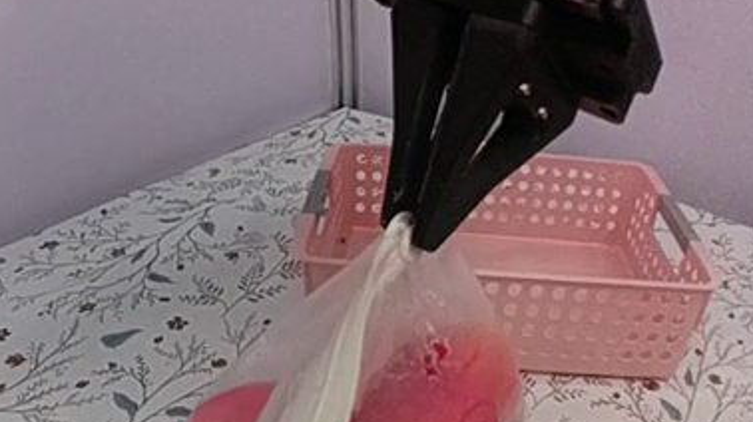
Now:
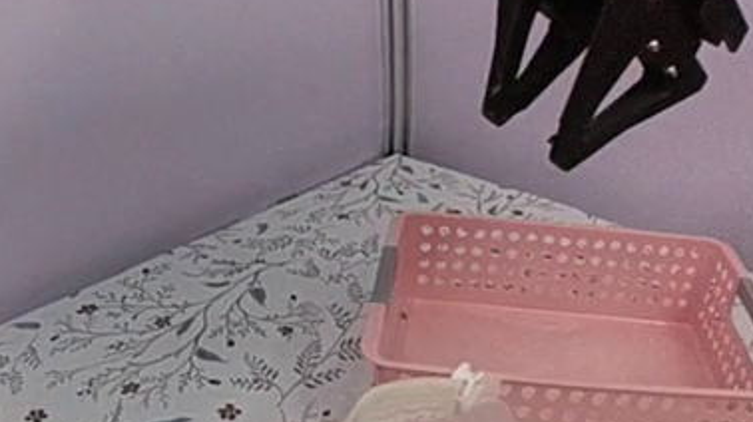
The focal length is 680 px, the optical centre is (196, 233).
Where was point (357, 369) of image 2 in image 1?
[297, 286]
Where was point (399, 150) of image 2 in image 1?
[348, 103]
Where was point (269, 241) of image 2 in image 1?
[220, 183]
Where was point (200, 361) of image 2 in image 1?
[151, 283]
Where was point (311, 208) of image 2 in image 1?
[261, 154]
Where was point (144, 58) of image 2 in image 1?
[99, 14]
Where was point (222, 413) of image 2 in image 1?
[170, 324]
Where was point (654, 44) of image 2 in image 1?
moved
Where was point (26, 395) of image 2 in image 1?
out of view
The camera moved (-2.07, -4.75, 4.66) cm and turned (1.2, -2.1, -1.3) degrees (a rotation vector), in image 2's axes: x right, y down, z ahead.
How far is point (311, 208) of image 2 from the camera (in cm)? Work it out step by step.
In image 1: (261, 154)
Lens distortion: small
With the camera's turn undone = (261, 154) rotated by (-1.2, 2.1, 1.3) degrees = (288, 170)
Parallax in y = 170 - 208 = -38 px
Pixels from centre = 170 - 233 = -63 px
Depth = (focal length * move down - pixels from centre * move ahead) / parallax = (680 * (-4.75) - (-63) * 4.66) / (-38) = (-3230 - (-293.58)) / (-38) = -2936.42 / (-38) = 77.3 cm
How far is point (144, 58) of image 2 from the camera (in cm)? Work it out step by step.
In image 1: (99, 14)
Lens distortion: too large to triangulate
Depth ≈ 63.6 cm
